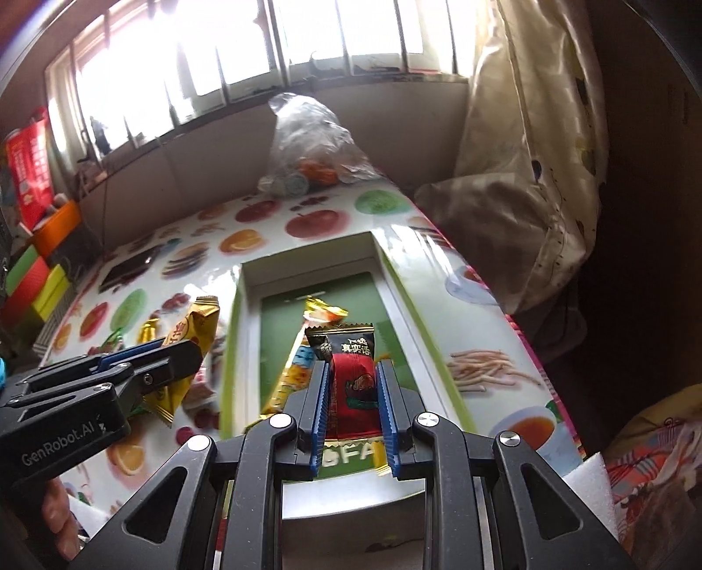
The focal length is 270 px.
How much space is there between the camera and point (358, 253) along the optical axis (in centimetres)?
29.4

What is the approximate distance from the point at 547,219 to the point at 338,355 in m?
0.547

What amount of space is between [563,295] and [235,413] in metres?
0.679

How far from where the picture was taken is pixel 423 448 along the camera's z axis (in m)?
0.070

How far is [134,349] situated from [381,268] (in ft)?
0.755

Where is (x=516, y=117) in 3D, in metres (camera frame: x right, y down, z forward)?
(0.384, -0.418, 0.427)

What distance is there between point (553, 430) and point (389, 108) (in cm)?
65.5

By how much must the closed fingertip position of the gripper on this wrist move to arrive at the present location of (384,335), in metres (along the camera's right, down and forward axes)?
(0.027, -0.006, 0.094)

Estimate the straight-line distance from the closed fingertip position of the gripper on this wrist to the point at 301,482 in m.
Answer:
0.091

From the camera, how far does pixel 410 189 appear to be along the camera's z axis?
636 mm

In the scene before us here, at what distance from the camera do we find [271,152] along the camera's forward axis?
44.5 cm

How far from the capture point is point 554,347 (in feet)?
1.683

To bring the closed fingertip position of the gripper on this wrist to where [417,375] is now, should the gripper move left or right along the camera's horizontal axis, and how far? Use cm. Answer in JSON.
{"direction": "right", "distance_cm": 4.9}

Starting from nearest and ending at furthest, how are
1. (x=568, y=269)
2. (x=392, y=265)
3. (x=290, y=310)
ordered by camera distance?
(x=392, y=265)
(x=290, y=310)
(x=568, y=269)

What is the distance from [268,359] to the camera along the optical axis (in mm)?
222

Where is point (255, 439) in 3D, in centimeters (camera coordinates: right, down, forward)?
(-2.8, 4.1, 6.9)

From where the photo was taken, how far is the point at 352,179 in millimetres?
445

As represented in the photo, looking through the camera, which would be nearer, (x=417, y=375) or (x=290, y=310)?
(x=417, y=375)

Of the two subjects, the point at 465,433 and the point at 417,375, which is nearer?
the point at 465,433

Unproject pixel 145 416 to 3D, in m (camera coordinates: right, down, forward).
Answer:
(-0.198, 0.114, 0.188)

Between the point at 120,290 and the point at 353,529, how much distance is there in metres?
0.512

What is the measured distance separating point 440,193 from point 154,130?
0.729 m

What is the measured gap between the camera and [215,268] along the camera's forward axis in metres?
0.348

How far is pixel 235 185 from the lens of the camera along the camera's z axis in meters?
0.557

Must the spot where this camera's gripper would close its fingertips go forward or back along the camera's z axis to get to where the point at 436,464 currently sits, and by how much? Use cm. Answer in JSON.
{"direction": "back", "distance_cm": 7.1}

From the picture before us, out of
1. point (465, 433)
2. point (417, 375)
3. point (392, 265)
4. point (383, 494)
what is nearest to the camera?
point (465, 433)

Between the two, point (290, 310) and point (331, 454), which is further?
point (290, 310)
